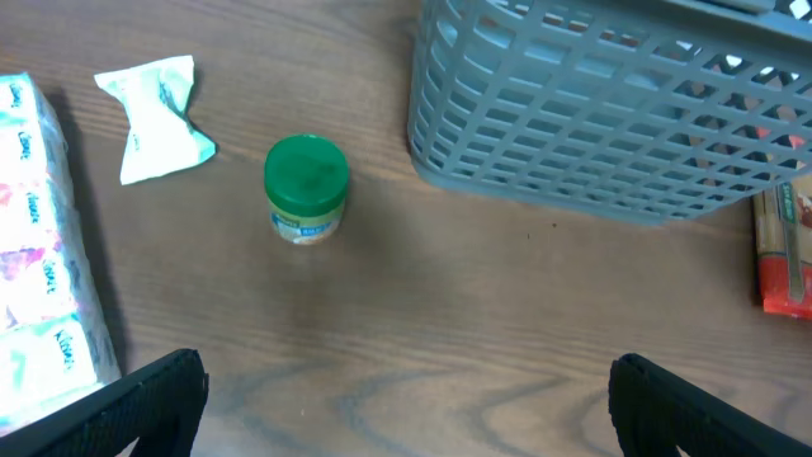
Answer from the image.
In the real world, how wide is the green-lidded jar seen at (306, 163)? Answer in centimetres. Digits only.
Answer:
6.1
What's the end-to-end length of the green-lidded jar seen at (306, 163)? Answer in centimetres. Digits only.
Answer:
9.4
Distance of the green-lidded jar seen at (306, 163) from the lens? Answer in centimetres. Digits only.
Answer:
32.6
